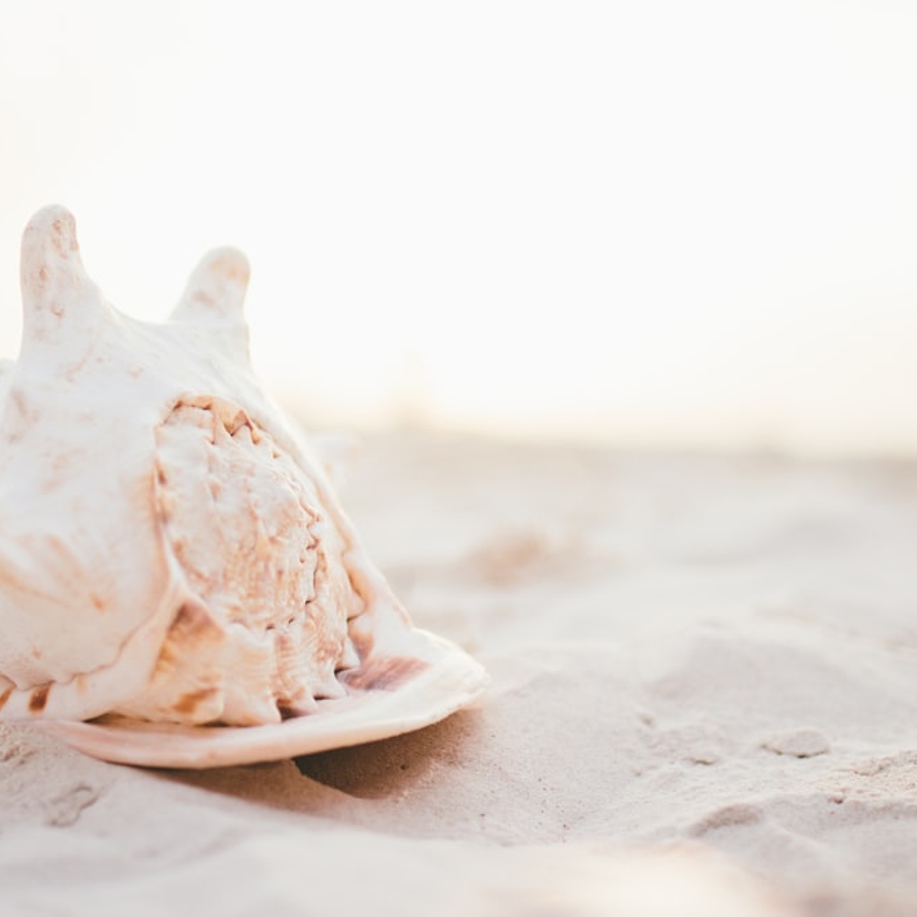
### If I'm looking through this camera, how far away is the shell outer lip at pixel (297, 732) (cm)?
23.9

### How far are the shell outer lip at pixel (297, 732) and the seashell at pixel (149, 553) from each other (cm)?
4.9

